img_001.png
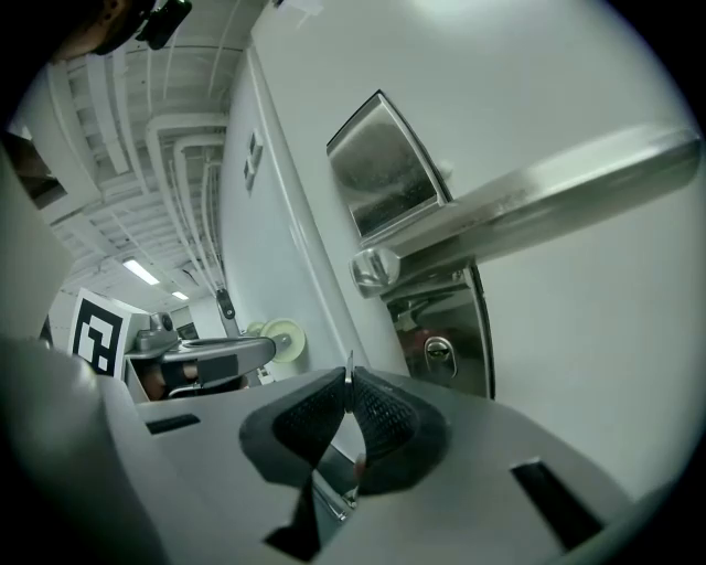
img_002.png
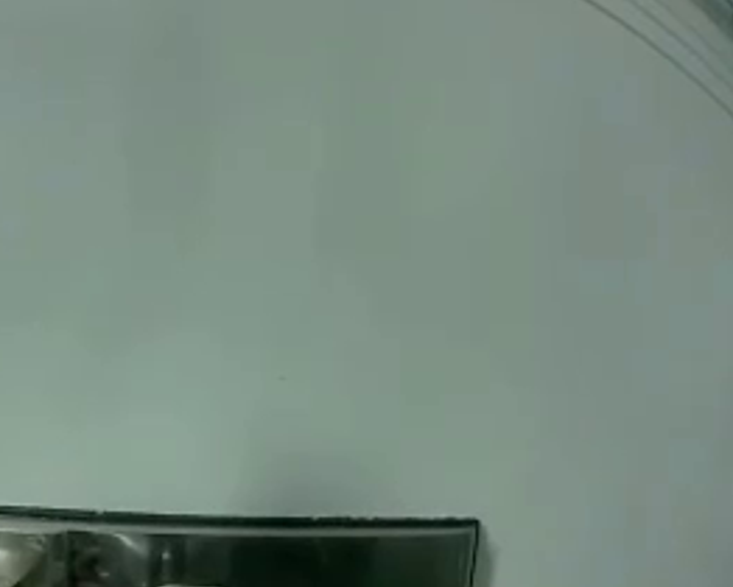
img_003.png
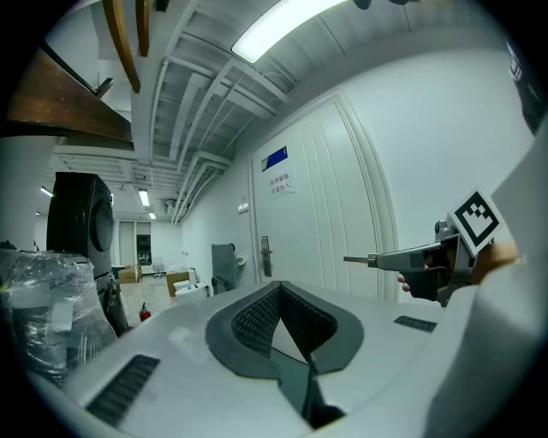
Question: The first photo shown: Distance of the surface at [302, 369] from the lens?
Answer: The surface at [302, 369] sits about 576mm away.

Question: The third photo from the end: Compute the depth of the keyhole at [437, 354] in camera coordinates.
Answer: Approximately 119mm.

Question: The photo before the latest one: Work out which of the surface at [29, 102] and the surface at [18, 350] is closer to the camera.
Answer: the surface at [18, 350]

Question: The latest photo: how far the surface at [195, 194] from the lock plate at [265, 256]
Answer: I'd say 2440mm.

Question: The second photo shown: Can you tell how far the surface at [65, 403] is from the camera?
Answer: Looks like 126mm.

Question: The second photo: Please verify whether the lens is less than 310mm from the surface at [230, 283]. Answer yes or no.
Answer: Yes

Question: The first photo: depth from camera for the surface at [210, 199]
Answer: Depth: 1228mm.

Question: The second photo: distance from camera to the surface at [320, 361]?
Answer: It's about 175mm away.

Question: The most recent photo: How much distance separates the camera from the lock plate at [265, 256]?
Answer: Somewhere near 1042mm.

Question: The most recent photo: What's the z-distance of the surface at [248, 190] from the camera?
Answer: The depth is 1338mm.

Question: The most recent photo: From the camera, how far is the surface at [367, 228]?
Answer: Around 580mm.

